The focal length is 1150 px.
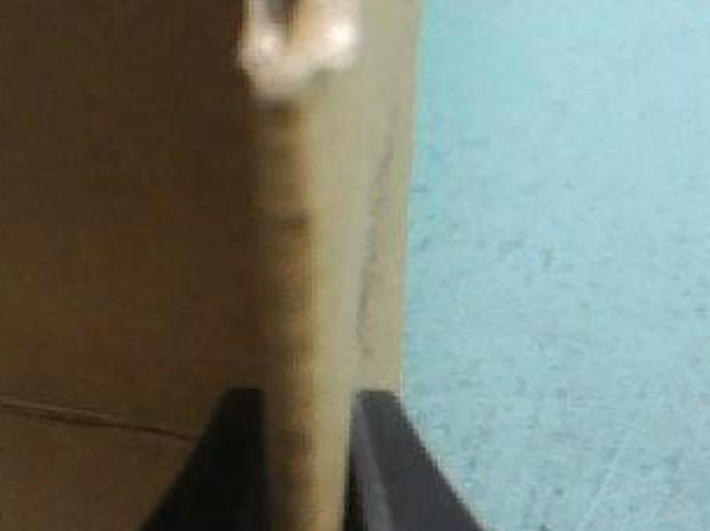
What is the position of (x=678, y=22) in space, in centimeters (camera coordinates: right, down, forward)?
(9.6, -7.3, 34.4)

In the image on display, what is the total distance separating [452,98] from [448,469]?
0.113 m

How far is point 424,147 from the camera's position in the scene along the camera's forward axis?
32.0 cm

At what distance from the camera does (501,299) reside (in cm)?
29.2

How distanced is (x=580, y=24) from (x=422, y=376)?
0.421 ft

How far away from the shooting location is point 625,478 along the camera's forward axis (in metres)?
0.266

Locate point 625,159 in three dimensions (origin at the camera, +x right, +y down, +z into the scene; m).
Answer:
(0.073, -0.029, 0.316)

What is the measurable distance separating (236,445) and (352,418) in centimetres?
1.2

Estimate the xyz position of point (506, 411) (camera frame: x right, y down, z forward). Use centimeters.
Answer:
(3.5, 3.4, 27.5)

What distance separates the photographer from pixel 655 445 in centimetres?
27.0

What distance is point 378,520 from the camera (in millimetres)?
94

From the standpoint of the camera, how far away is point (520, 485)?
0.265m

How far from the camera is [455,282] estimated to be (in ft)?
0.967

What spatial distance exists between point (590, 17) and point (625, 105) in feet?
0.118

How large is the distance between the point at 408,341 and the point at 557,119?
0.273 feet

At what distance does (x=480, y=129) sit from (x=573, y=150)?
26mm

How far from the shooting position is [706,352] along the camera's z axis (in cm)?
28.3

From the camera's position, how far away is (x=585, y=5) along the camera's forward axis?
348 millimetres
